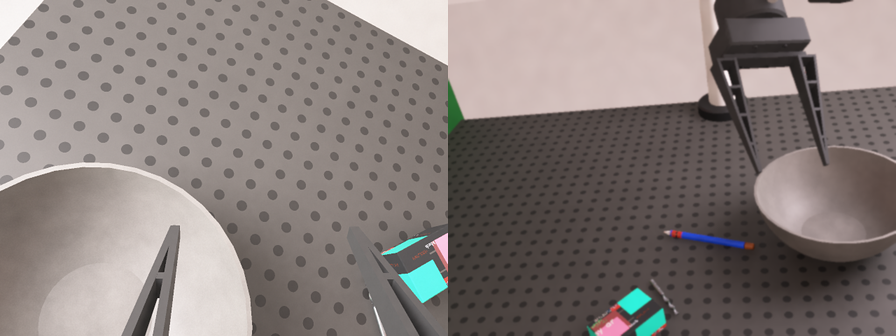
Need to know if the bowl at 108,253 is further from the camera than point 395,79.
a. Yes
b. No
b. No
What's farther from the viewpoint: point 114,65 or point 75,332?
a. point 114,65
b. point 75,332
a. point 114,65
how much deeper in the frame is point 442,40 than point 280,269
a. 135.6 centimeters
b. 67.2 centimeters
a. 135.6 centimeters
Quick one: depth of the box at 423,261?
a. 30.3 centimeters
b. 56.2 centimeters
a. 30.3 centimeters
How much distance separates the camera from point 307,108?
a. 90.7 centimeters
b. 36.4 centimeters
c. 57.4 centimeters
d. 143.1 centimeters
b. 36.4 centimeters
